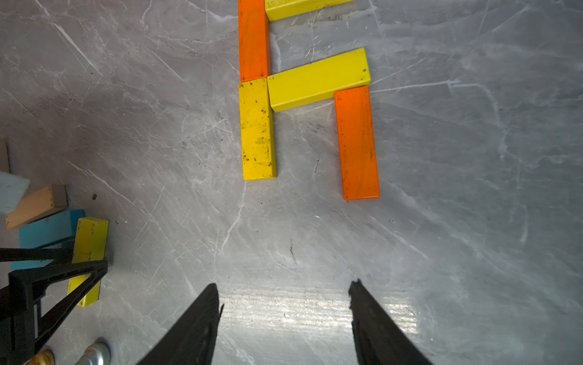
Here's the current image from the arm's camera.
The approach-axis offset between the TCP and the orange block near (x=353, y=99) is 12.4 centimeters.
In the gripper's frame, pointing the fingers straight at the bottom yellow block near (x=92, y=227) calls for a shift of 22.3 centimeters to the left and 6.3 centimeters down.
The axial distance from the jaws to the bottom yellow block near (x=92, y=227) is 12.1 centimeters.
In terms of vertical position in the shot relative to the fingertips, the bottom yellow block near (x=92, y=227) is further up.
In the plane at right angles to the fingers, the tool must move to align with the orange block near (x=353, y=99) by 5.7 centimeters to the right and 6.6 centimeters up.
